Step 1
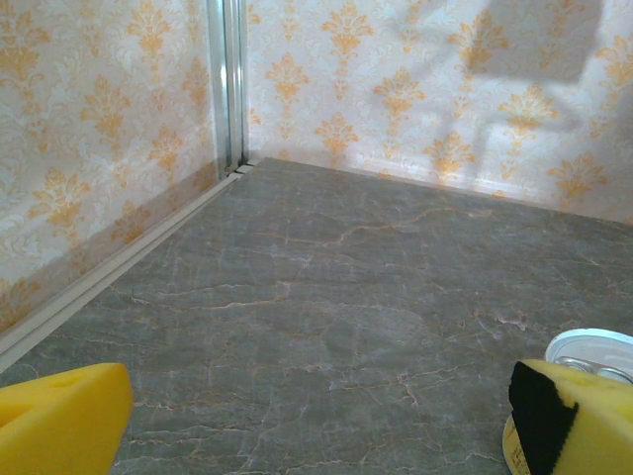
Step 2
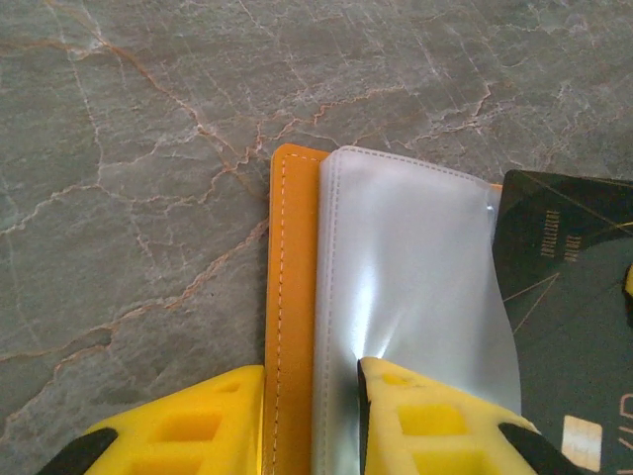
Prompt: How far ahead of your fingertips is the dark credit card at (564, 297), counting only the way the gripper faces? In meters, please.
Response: 0.022 m

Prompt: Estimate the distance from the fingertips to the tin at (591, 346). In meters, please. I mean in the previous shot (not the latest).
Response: 0.158 m

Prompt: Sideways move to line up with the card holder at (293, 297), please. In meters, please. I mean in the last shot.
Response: left by 0.006 m

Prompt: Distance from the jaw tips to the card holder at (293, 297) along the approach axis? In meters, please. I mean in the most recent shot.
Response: 0.014 m

